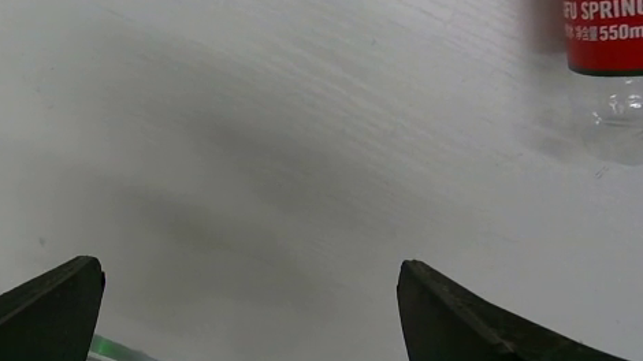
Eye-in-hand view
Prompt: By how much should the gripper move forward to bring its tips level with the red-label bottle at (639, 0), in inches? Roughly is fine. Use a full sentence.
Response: Only counting the approach direction, the red-label bottle at (639, 0) is forward of the fingertip plane by 3 in.

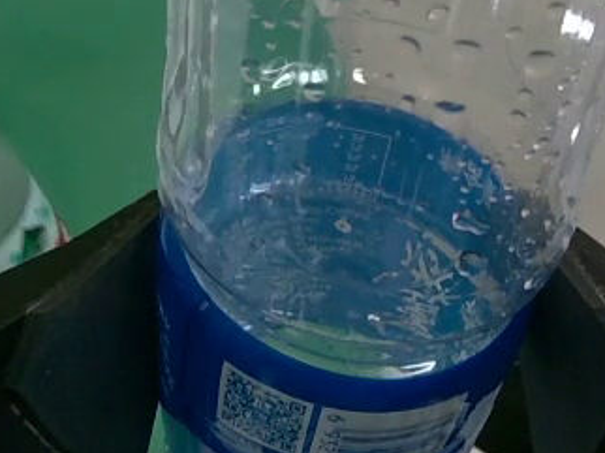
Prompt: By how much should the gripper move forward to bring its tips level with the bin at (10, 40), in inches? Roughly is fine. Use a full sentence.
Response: Only counting the approach direction, the bin at (10, 40) is forward of the fingertip plane by 6 in.

